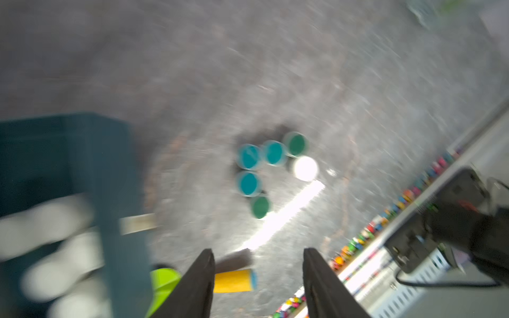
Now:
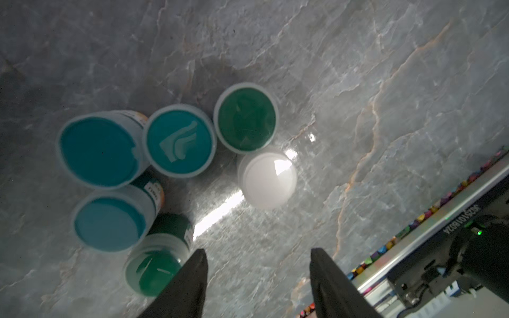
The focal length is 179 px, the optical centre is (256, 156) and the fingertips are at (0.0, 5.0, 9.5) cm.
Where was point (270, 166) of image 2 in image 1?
[305, 162]
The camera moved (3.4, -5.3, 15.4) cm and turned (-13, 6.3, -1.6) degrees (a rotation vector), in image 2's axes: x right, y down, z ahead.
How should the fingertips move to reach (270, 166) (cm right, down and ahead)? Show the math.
Match in image 1: (305, 162)
Lens distortion: small
With the camera's turn undone = (305, 162) rotated by (13, -6.3, 1.6) degrees = (285, 122)
Disparity in y = 122 − 166 = -44 px
Pixels from centre = 122 − 156 = -34 px
Depth = (focal length × move down − pixels from centre × move ahead) ÷ disparity = (179 × (-5.3) − (-34) × 15.4) ÷ (-44) = (-948.7 − (-523.6)) ÷ (-44) = -425.1 ÷ (-44) = 9.7 cm
Right of the camera = (x − centre x) × depth ÷ focal length = (270 − 256) × 9.7 ÷ 179 = 0.8 cm
Down from the camera = (y − centre y) × depth ÷ focal length = (166 − 156) × 9.7 ÷ 179 = 0.5 cm
Offset = (right, down, depth) − fingertips = (0.8, 0.5, 9.7) − (0.0, 5.0, 9.5) = (0.8, -4.5, 0.2) cm
Is that point where the fingertips would close? no
